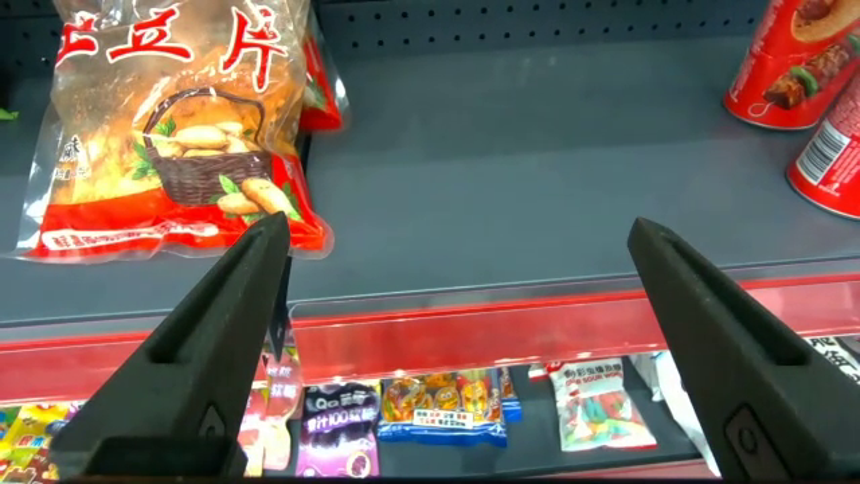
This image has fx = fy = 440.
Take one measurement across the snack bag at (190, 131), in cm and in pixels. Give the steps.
True size ≈ 16.0 cm
Edge pixels: (42, 131), (294, 131)
Apparent size = 294 − 42 = 252 px
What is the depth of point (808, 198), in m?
0.276
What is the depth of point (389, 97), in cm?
36.7
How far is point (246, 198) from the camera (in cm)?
23.9
